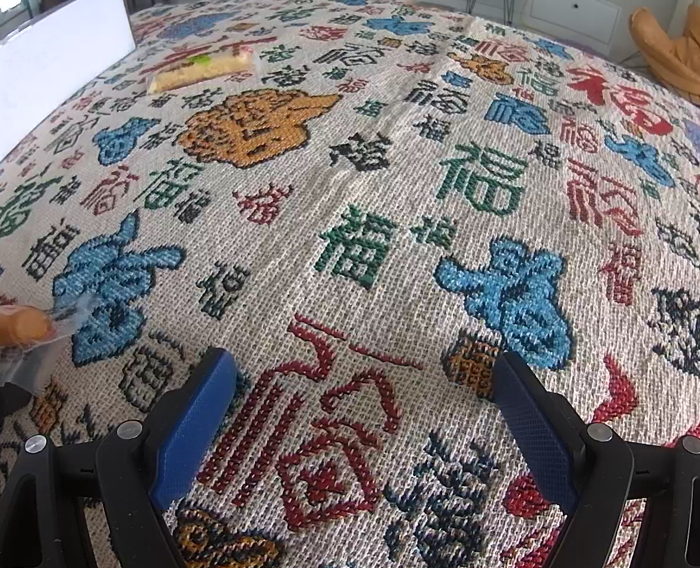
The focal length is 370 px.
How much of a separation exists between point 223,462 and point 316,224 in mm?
100

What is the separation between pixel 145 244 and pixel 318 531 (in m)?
0.138

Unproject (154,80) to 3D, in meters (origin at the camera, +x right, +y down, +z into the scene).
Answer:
(-0.160, -0.160, 0.231)

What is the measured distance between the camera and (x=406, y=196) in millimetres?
162

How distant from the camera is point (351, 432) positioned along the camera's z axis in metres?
0.106

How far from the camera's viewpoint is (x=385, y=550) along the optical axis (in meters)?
0.085

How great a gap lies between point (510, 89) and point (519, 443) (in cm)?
24.6

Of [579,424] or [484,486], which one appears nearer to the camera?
[579,424]

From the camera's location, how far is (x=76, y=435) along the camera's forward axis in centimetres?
10.1

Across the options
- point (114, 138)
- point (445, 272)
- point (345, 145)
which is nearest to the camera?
point (445, 272)

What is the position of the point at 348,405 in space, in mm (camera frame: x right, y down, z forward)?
(-1, 39, 112)

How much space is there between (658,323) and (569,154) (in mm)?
115

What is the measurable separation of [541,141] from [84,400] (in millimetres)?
265

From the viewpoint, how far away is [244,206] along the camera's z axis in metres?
0.162

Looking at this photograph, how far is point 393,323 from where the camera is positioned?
127 mm

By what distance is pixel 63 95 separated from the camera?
259 millimetres

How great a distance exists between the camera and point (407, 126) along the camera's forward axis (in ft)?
0.636

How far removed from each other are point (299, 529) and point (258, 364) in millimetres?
56

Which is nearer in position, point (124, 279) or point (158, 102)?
point (124, 279)

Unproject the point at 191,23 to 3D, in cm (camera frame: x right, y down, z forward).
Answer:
(-21.8, -34.4, 36.6)

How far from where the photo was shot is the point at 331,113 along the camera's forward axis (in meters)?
0.204

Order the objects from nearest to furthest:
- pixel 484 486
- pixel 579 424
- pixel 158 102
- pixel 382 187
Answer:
pixel 579 424, pixel 484 486, pixel 382 187, pixel 158 102

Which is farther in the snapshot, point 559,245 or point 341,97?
point 341,97
